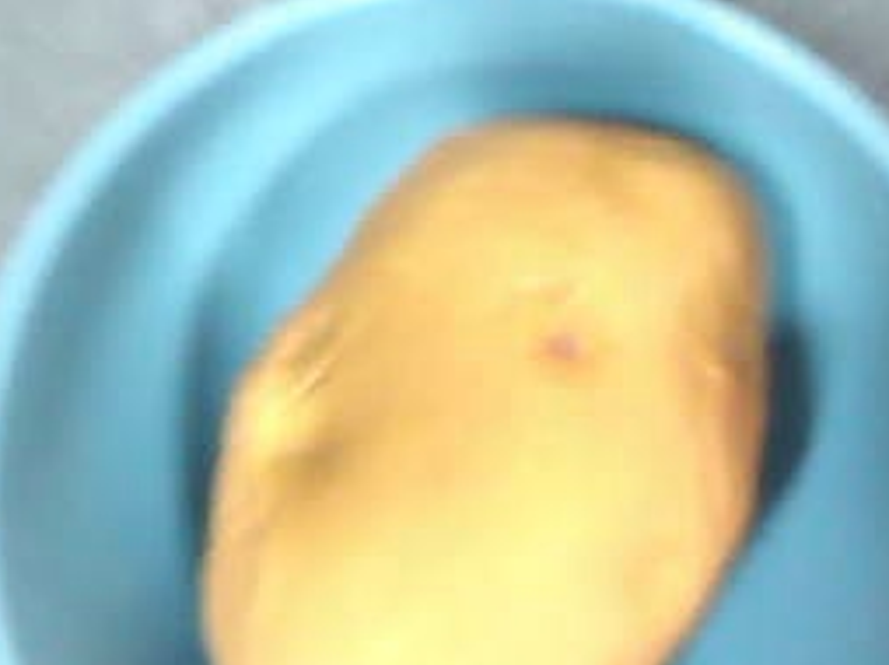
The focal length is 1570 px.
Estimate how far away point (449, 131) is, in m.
0.212
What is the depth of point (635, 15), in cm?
18.9
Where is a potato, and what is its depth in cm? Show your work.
Location: (495, 442)
Opposite edges: (274, 334), (697, 616)
Span in the image = √((697 − 274)² + (616 − 334)²) = 508 px
Real span ≈ 6.0 cm
Distance = focal length × real span ÷ span in the image = 1570 × 6.0 ÷ 508 = 18.5 cm
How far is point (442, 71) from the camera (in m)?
0.206
